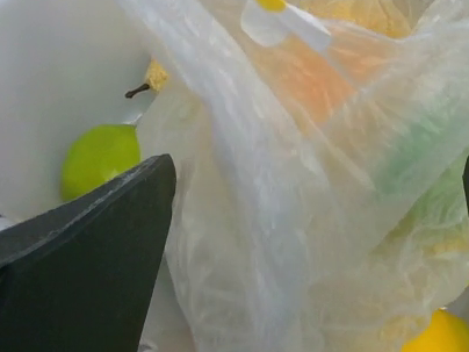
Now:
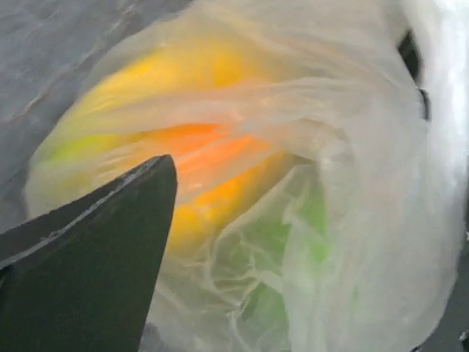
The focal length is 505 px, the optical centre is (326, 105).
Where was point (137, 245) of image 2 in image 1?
on the gripper
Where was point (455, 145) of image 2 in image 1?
moved
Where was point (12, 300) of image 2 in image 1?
on the gripper
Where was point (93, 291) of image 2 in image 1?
on the gripper
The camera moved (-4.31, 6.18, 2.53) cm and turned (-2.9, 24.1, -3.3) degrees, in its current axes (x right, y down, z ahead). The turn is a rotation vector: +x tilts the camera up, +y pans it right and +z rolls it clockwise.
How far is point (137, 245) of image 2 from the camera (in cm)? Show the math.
Same point in image 1: it moves with the camera, so can't triangulate
Depth by eye ≈ 11.8 cm
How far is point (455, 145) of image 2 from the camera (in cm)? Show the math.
Same point in image 1: it moved, so can't triangulate
Depth by eye ≈ 13.6 cm
